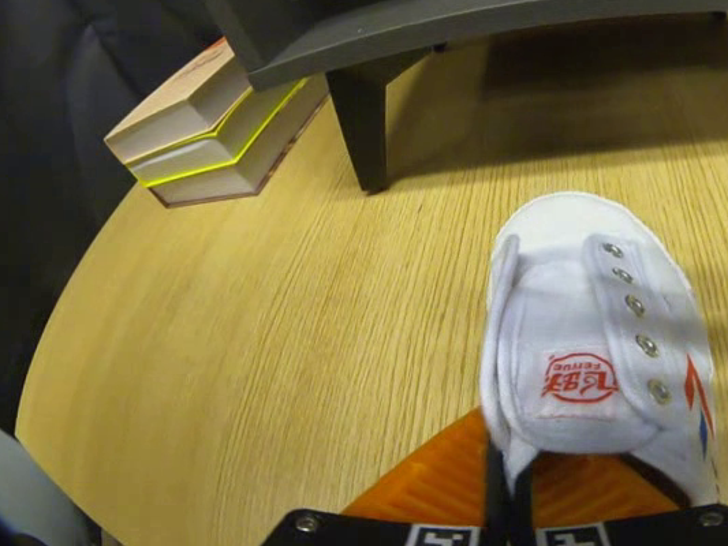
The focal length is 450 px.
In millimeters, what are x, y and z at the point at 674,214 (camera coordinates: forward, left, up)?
(193, -161, 33)

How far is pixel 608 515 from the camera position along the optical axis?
0.08m

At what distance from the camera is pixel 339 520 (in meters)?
0.08

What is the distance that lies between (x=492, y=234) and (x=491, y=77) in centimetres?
22.2

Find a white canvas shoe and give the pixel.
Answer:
(592, 340)

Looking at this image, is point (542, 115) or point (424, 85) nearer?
point (542, 115)

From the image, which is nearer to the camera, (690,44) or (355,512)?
(355,512)

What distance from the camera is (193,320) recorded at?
32.1cm

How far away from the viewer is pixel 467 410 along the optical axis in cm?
18.6

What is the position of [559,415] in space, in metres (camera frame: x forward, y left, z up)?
(0.111, -0.051, -0.047)

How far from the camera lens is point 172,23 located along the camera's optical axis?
2.013 ft

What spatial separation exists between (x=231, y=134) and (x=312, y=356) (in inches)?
9.15

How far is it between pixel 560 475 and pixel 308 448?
14.3 centimetres

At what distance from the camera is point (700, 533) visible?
0.178 ft

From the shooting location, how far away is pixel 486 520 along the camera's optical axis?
0.08 meters

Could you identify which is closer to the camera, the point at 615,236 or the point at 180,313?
the point at 615,236

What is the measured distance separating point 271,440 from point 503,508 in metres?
0.16

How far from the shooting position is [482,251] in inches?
9.32
